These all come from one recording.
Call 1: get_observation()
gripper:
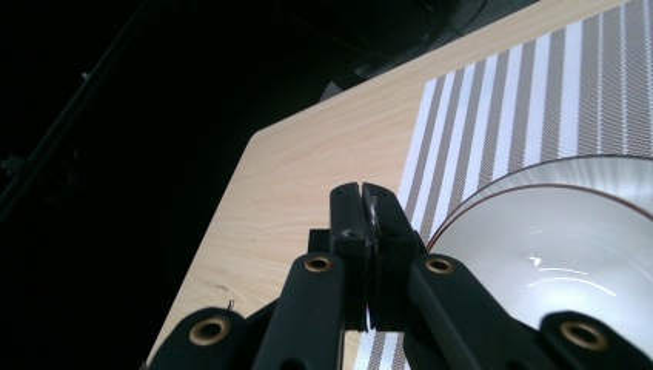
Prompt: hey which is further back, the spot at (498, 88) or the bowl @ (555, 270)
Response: The spot at (498, 88)

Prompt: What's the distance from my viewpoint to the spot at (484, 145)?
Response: About 28.7 cm

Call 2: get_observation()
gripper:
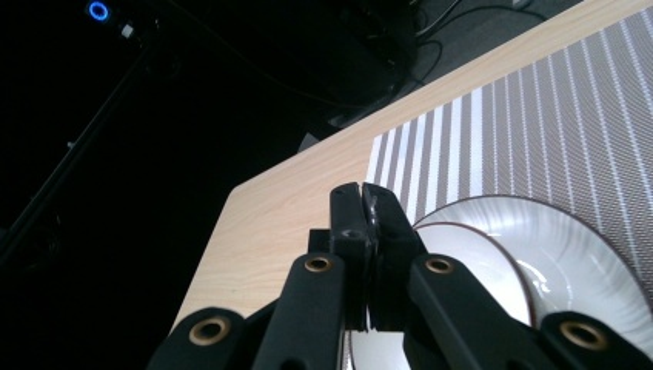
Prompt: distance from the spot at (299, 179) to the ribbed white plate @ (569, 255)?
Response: About 42.1 cm

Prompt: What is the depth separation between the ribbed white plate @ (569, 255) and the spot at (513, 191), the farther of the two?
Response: About 6.2 cm

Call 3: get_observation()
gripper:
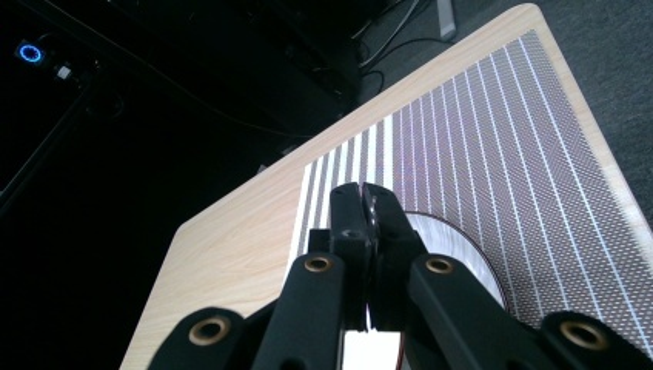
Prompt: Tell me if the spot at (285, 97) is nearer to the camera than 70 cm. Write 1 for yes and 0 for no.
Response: 0

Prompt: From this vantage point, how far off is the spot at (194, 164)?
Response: About 158.5 cm

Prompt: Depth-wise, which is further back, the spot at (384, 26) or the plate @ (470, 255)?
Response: The spot at (384, 26)

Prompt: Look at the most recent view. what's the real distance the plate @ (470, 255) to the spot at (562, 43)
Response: About 119.7 cm

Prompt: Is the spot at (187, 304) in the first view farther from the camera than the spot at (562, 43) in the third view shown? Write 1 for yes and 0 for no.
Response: 0

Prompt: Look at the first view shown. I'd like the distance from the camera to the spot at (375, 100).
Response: About 45.8 cm

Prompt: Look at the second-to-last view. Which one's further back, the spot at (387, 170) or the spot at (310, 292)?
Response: The spot at (387, 170)

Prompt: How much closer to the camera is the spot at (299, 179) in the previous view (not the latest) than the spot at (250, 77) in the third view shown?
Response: 96.3 cm

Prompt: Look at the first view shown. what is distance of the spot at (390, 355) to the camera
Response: About 25.7 cm

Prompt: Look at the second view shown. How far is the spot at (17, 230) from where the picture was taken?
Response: About 96.8 cm

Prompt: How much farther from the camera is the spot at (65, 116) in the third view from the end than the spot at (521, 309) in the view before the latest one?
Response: 84.9 cm

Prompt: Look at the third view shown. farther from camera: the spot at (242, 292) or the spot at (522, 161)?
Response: The spot at (242, 292)

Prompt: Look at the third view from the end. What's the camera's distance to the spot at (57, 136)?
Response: About 99.0 cm

